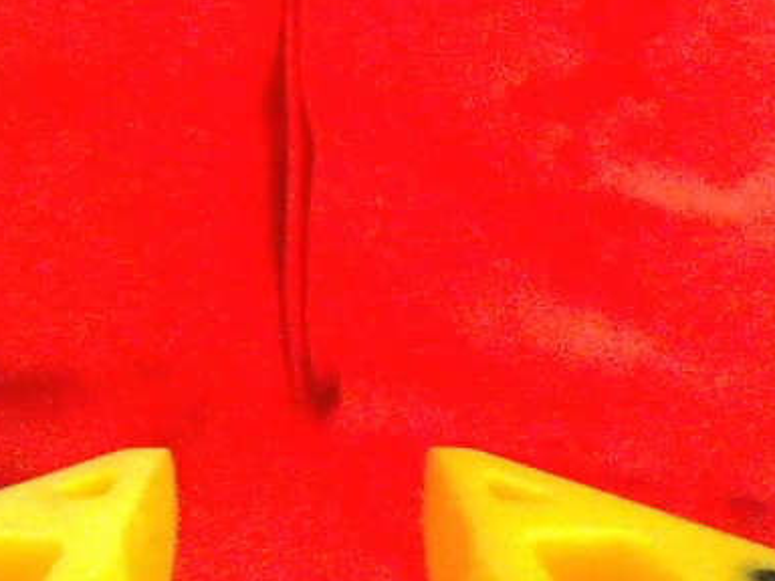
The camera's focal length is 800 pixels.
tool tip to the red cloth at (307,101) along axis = 6 cm
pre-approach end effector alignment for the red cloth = 0 cm right / 3 cm up
